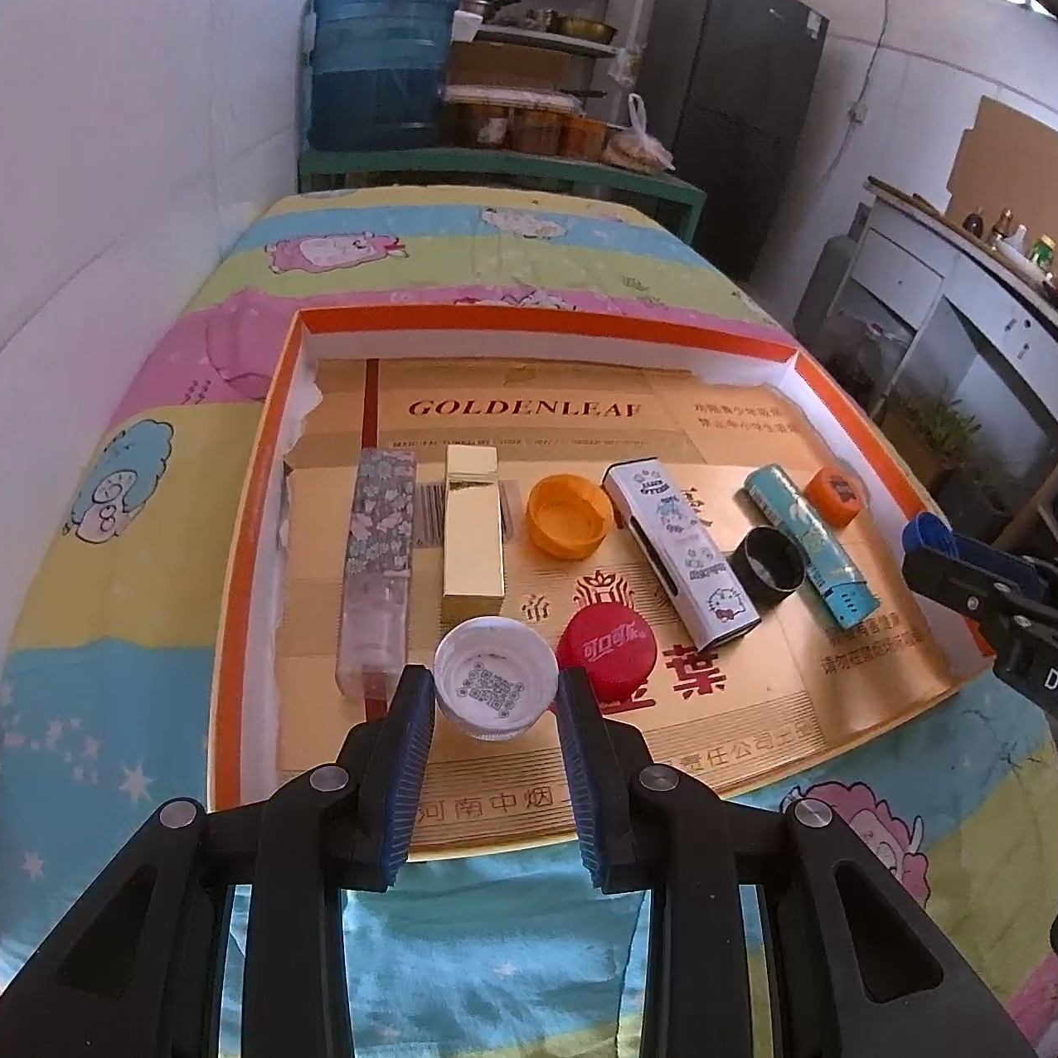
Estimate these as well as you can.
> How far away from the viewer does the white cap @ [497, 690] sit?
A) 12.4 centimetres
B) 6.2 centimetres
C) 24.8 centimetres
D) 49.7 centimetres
A)
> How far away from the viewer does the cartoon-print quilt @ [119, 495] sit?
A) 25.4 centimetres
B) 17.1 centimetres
B)
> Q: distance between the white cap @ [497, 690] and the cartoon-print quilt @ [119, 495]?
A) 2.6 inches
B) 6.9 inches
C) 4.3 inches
B)
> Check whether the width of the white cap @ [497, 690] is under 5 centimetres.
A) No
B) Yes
B)
